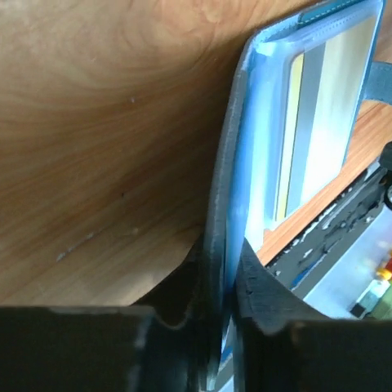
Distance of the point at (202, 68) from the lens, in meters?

The point at (202, 68) sits about 0.104 m away.

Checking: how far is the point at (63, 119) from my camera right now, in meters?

Depth: 0.084 m.

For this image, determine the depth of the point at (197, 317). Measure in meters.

Roughly 0.068 m from the viewpoint.

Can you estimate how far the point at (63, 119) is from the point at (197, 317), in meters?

About 0.054 m, straight-line.

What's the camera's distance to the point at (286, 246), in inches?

About 9.6 in.

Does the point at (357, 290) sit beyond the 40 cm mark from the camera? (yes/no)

yes

